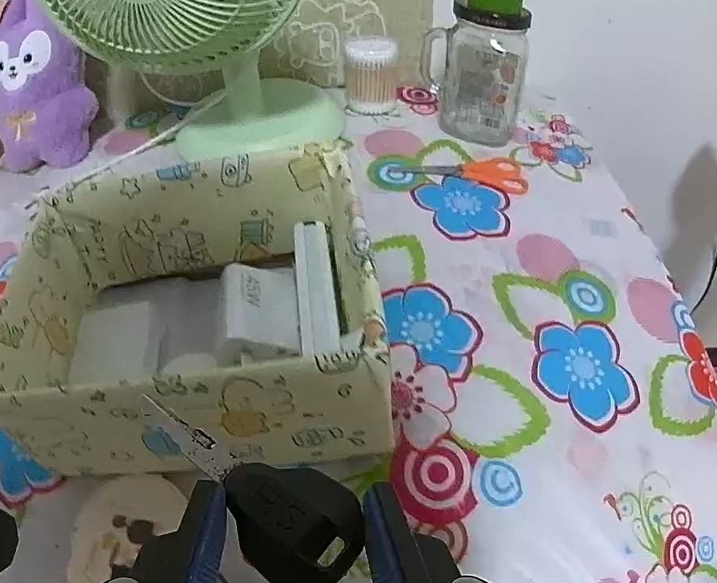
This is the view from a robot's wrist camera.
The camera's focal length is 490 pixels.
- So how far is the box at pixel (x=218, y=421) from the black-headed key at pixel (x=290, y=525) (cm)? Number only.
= 10.1
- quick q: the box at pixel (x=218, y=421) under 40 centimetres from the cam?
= Yes
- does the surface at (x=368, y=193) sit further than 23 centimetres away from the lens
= Yes
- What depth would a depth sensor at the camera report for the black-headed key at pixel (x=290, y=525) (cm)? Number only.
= 10.8
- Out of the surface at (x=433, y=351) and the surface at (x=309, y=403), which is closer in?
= surface at (x=309, y=403)
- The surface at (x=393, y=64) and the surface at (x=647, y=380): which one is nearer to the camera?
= surface at (x=647, y=380)
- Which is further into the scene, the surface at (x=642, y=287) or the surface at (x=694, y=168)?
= surface at (x=694, y=168)
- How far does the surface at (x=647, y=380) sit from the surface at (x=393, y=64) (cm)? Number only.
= 37.3
